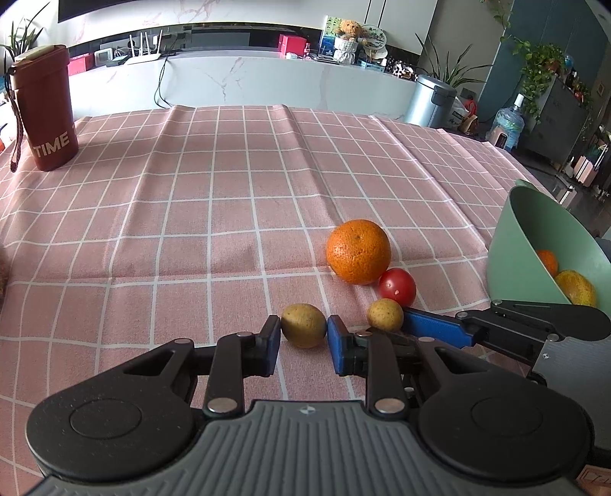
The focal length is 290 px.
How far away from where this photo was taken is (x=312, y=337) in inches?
5.83

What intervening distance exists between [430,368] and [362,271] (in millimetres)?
113

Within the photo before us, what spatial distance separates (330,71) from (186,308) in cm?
162.1

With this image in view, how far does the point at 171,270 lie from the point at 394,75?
185.8 cm

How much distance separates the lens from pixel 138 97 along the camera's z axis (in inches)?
45.77

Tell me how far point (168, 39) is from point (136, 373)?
5.917 ft

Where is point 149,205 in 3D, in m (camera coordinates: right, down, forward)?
(-0.141, -0.044, 0.224)

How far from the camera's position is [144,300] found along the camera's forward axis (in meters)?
0.165

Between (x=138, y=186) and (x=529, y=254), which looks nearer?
(x=529, y=254)

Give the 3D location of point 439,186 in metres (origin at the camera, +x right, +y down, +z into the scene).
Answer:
(0.170, -0.089, 0.331)

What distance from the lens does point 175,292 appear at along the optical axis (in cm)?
17.4

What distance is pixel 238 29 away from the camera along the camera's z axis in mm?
1263

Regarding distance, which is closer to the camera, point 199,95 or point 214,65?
point 214,65

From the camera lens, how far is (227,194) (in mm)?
251

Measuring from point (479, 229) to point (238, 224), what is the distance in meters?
0.267

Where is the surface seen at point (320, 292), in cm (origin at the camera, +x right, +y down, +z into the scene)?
(0.9, 2.6, 19.6)

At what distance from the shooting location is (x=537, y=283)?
0.144 metres

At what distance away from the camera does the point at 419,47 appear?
1.487m

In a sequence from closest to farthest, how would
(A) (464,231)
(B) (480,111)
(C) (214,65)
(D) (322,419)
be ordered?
(D) (322,419) < (A) (464,231) < (C) (214,65) < (B) (480,111)

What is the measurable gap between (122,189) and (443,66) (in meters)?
2.232

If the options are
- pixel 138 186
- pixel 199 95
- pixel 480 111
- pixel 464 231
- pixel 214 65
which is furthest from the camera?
pixel 480 111

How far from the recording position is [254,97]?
4.546 feet

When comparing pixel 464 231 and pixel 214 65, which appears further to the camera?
pixel 214 65
